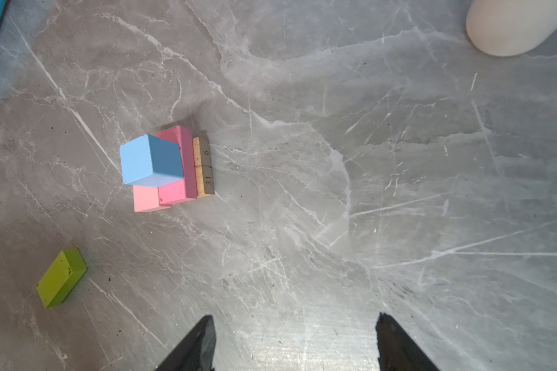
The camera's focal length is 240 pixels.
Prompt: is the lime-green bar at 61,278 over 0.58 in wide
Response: yes

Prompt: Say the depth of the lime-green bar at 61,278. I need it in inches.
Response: The depth is 10.4 in.

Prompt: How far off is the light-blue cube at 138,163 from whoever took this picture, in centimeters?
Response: Close to 17.9 cm.

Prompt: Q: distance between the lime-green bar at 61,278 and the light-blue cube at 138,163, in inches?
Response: 7.8 in

